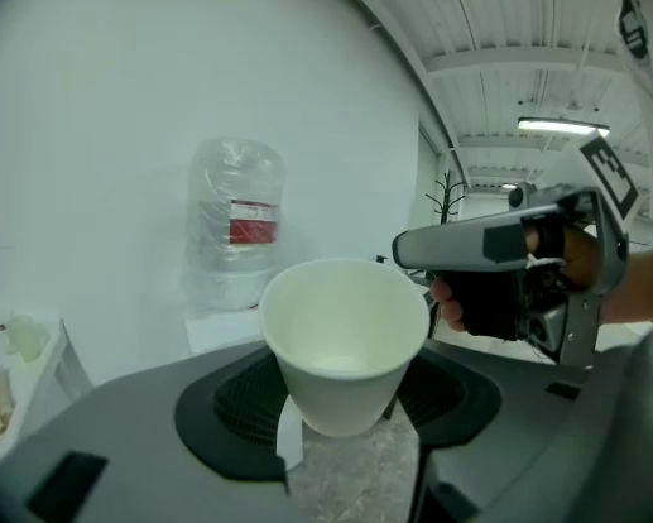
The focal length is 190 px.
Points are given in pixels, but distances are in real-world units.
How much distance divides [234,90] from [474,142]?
363.9 cm

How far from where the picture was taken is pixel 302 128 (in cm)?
71.6

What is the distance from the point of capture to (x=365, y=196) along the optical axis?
1.144 m

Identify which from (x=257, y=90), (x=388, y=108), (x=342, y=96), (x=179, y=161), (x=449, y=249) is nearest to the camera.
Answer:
(x=449, y=249)

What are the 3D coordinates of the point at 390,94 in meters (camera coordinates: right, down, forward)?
(0.488, -1.315, 1.134)

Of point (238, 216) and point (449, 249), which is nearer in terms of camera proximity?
point (449, 249)

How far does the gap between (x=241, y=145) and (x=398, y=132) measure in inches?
57.46

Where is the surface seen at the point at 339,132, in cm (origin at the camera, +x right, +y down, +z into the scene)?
(5.8, -67.5, 86.8)

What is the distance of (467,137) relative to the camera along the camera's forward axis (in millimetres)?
2368

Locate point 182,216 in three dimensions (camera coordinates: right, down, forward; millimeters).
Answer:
(-434, -129, 494)

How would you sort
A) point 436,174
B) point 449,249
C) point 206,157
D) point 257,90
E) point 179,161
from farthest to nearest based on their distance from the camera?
point 436,174, point 257,90, point 179,161, point 206,157, point 449,249

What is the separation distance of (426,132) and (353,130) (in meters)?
1.987

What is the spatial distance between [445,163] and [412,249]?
146.28 inches

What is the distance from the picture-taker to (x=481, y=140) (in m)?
2.236

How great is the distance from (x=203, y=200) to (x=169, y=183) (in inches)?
8.75

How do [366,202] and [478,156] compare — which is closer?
[366,202]

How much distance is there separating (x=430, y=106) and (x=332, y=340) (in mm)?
2922

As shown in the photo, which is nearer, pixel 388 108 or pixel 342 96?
pixel 342 96

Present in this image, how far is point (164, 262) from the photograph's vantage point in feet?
1.595

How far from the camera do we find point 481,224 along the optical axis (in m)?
0.079

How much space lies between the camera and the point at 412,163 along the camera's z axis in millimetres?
1592

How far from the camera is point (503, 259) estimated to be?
0.071m

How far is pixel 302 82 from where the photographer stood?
0.645 m
